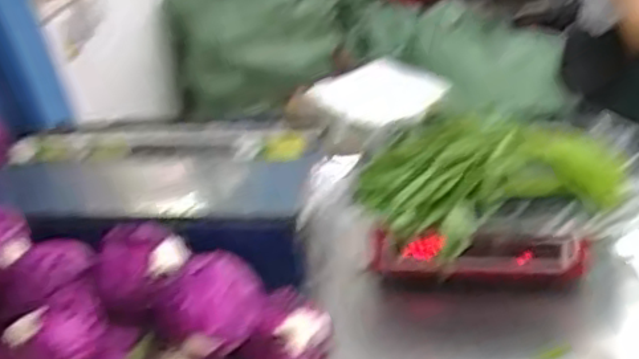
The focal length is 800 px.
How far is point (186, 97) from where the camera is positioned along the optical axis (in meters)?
2.728

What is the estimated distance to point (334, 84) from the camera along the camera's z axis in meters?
2.104

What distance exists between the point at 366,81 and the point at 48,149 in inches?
39.62

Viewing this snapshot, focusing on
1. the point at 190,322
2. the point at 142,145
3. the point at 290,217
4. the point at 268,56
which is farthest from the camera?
the point at 268,56

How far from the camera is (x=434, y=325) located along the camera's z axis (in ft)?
3.895

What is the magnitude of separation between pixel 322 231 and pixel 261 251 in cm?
14.1

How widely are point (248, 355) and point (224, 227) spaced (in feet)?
0.603

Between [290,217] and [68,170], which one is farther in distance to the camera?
[68,170]

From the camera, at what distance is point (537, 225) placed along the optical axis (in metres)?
0.998

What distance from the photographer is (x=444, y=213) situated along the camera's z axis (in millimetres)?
1021

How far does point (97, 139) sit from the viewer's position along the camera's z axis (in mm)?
1256

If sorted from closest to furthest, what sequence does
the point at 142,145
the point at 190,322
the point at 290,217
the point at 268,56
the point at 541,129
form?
the point at 190,322 < the point at 290,217 < the point at 541,129 < the point at 142,145 < the point at 268,56

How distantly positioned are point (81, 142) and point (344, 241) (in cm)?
45.5

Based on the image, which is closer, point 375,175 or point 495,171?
point 495,171

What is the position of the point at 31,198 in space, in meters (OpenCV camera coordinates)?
(-0.430, 0.028, 1.194)

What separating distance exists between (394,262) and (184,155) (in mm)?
363

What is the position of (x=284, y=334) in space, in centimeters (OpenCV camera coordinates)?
(-4.0, 17.7, 90.8)

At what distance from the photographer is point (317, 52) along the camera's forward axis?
252.5 cm

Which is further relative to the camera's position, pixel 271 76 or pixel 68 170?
pixel 271 76

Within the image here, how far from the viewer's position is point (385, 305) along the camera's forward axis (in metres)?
1.194

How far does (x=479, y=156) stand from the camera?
104.6 cm

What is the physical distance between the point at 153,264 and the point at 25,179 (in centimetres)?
41.0

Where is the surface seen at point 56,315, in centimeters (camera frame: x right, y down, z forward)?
(-27.7, 14.4, 84.2)
